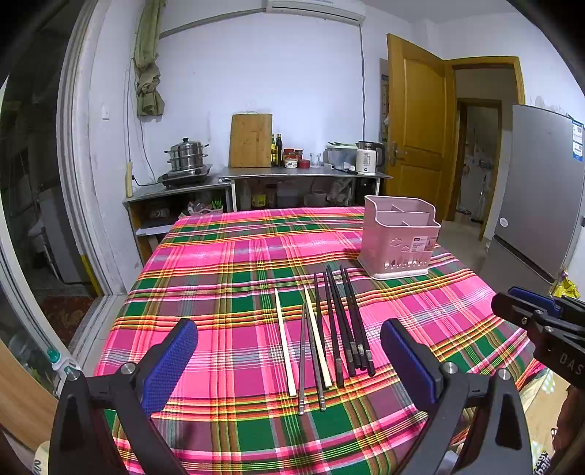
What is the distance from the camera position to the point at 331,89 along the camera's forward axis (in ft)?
4.831

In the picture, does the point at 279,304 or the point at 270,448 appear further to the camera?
the point at 279,304

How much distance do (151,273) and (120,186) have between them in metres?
1.108

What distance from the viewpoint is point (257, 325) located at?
314mm

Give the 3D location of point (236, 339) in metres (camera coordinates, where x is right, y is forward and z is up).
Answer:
(-0.074, 0.288, -0.115)

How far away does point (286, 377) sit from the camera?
0.782 feet

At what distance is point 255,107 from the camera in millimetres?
1469

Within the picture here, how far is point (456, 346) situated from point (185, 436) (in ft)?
1.235

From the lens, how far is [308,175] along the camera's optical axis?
135.1cm

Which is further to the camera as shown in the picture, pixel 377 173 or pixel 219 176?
pixel 377 173

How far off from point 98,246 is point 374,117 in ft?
7.610

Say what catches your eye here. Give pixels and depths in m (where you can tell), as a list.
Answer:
- table (219, 263): 0.453 m
- wooden door (417, 128): 1.383 m
- fridge (544, 190)
- pink divided utensil basket (400, 238): 0.371 m

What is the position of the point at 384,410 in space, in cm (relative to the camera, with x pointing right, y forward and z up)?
(10.5, 19.1, -17.2)

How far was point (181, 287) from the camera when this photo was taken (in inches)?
14.91

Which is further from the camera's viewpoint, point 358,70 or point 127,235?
point 358,70

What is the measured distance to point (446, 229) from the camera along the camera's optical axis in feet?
8.341

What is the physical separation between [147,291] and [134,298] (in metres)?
0.030

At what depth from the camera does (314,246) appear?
0.518 metres
